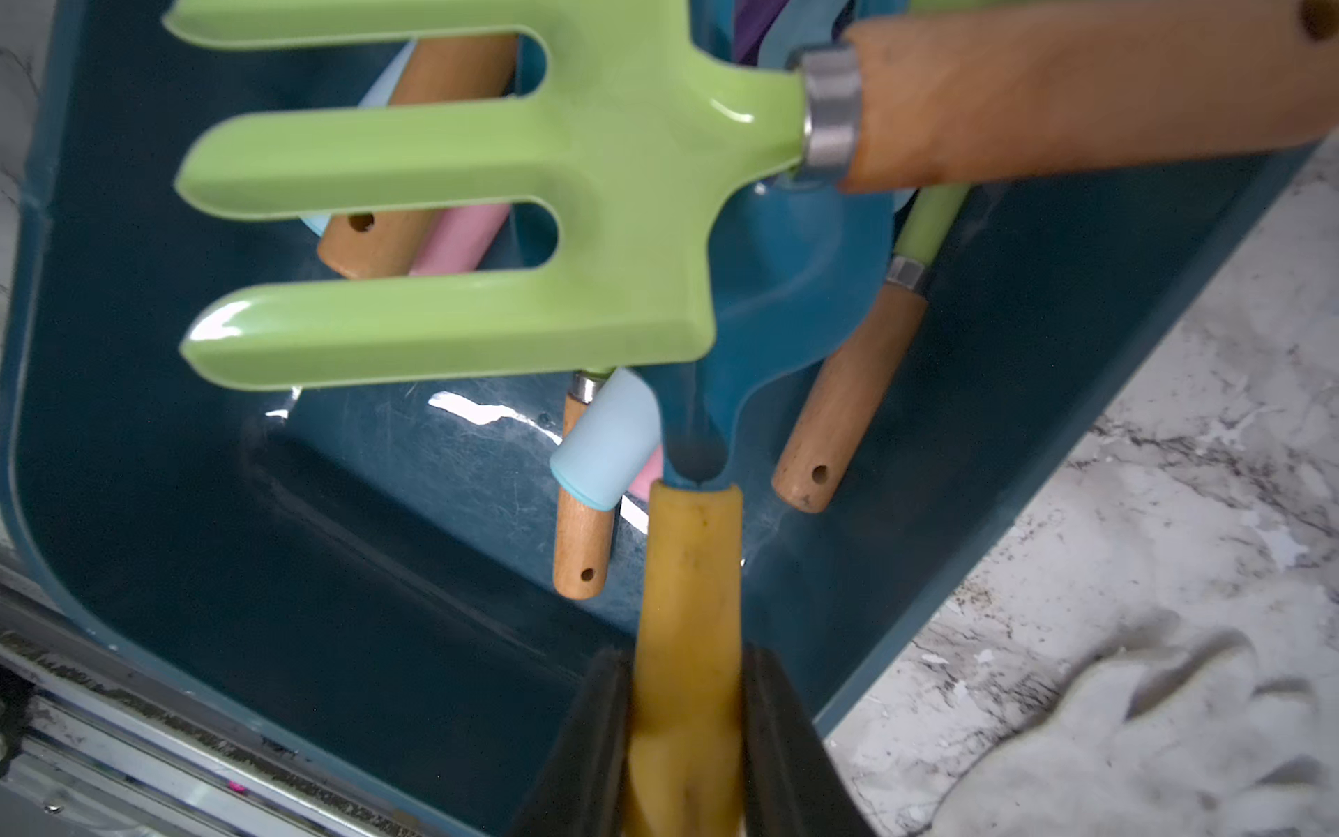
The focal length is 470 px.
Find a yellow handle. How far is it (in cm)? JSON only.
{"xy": [685, 734], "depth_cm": 7.7}
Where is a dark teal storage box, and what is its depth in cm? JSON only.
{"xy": [309, 562], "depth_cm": 19.1}
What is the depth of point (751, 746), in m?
0.07
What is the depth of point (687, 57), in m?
0.06
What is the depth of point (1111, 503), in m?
0.19
